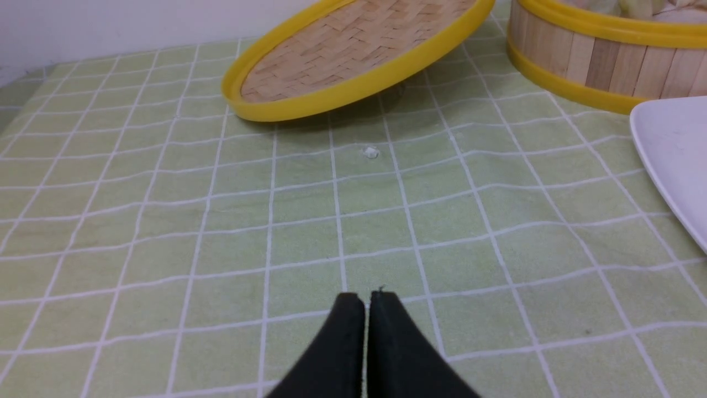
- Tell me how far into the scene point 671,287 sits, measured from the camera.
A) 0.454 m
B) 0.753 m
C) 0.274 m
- C
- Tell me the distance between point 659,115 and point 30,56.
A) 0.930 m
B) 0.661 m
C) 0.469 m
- B
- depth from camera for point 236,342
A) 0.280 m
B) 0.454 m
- A
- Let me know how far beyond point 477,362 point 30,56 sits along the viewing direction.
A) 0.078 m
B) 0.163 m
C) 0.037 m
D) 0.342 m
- D
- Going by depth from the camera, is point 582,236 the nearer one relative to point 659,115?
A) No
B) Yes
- B
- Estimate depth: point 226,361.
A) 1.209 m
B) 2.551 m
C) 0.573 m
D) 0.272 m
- D
